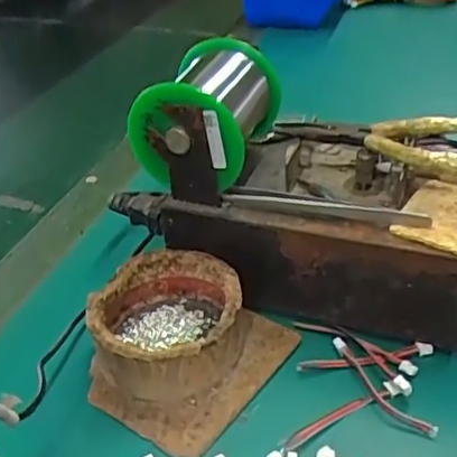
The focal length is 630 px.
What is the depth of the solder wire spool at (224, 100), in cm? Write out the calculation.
Opposite edges: (267, 59), (151, 175)
Actual span: about 9.9 cm
Span in pixels = sqrt((267 - 151)^2 + (175 - 59)^2) = 164 px
Distance from the camera = focal length * actual span / span in pixels = 630 * 9.9 / 164 = 38.0 cm
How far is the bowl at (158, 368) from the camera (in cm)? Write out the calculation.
Opposite edges: (170, 249), (170, 415)
Actual span: about 9.4 cm
Span in pixels = 415 - 249 = 166 px
Distance from the camera = focal length * actual span / span in pixels = 630 * 9.4 / 166 = 35.7 cm
